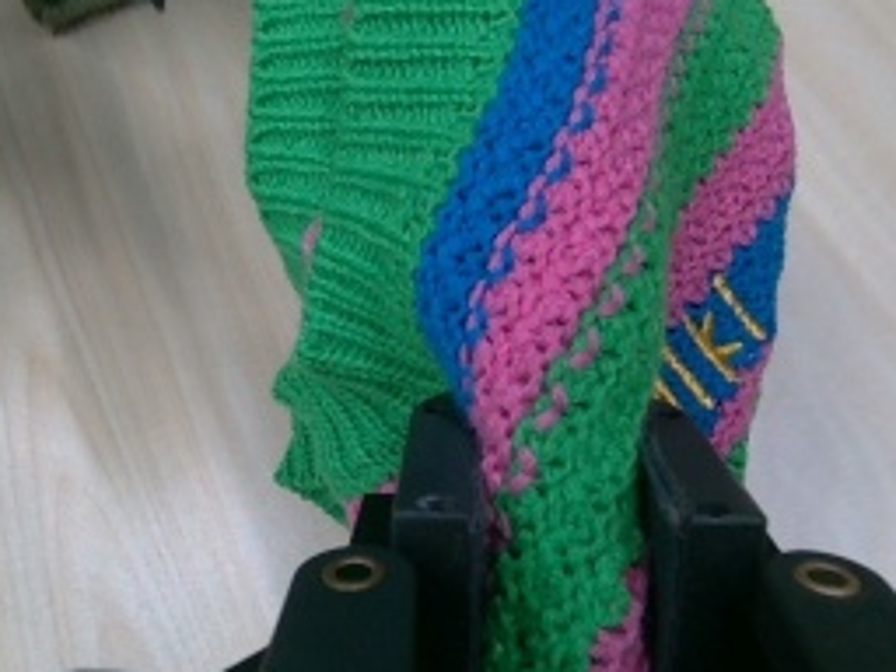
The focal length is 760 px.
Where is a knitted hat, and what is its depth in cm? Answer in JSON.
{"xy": [523, 131], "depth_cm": 9.0}
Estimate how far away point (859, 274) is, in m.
0.212
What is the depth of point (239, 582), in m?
0.197
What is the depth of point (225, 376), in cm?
21.9
